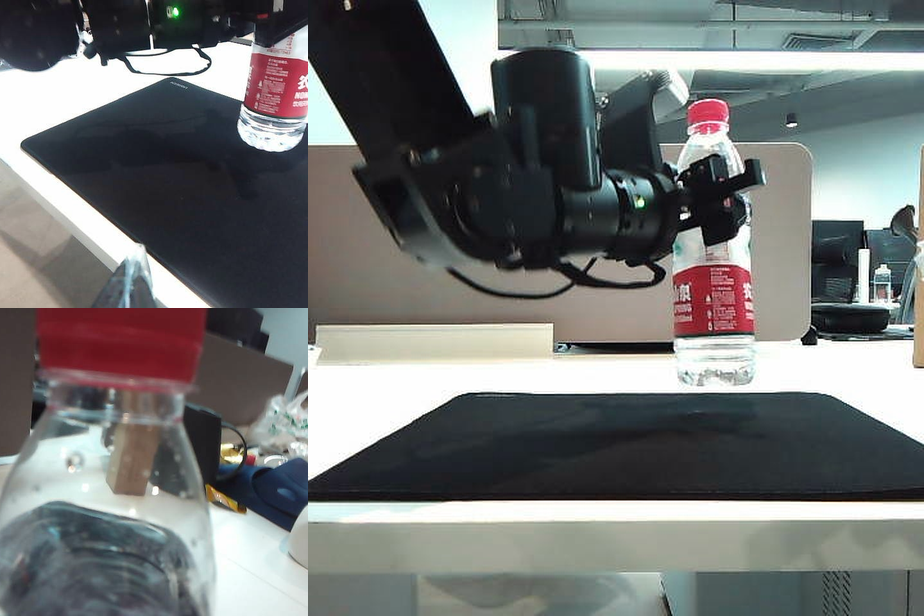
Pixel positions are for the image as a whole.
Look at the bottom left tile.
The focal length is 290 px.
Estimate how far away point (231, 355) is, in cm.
93.1
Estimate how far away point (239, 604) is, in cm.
34.0
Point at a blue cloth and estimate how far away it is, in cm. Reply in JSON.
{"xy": [277, 493], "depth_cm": 53.0}
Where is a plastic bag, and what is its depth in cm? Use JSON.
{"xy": [290, 423], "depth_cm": 108.0}
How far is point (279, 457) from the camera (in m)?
0.664
